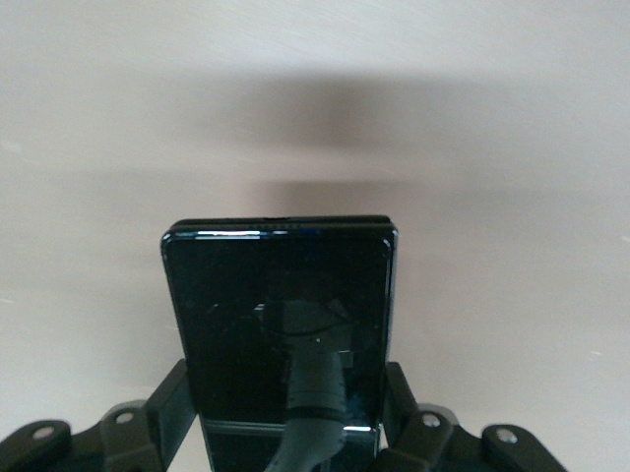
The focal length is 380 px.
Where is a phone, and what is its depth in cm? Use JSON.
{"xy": [283, 299], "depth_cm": 12.1}
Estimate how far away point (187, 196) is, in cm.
21.1
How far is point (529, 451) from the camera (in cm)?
9.5
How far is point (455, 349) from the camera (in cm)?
24.4
